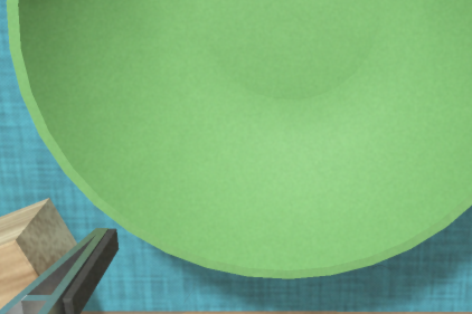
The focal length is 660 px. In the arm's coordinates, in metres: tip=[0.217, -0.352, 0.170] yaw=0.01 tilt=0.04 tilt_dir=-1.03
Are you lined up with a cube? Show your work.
Cube: at (16, 254)
Where the gripper would land: (329, 104)
Offset right in the picture: about -0.101 m
Offset up in the picture: about -0.041 m
Picture right, in the arm's axes = (cos(yaw), sin(yaw)) = (cos(0.01), sin(0.01)) = (1.000, 0.010)
Picture up, in the arm's axes = (-sin(yaw), cos(yaw)) = (-0.010, 1.000)
Move = offset right * picture right + offset up * picture up = -0.101 * (1.000, 0.010) + (-0.041) * (-0.010, 1.000) = (-0.101, -0.042) m
Target = tip + move = (0.217, -0.352) + (-0.101, -0.042) = (0.116, -0.394) m
Distance to move = sqrt((-0.101)^2 + (-0.042)^2) = 0.109 m
Lined up (within 0.02 m)? 0.109 >= 0.02, so no
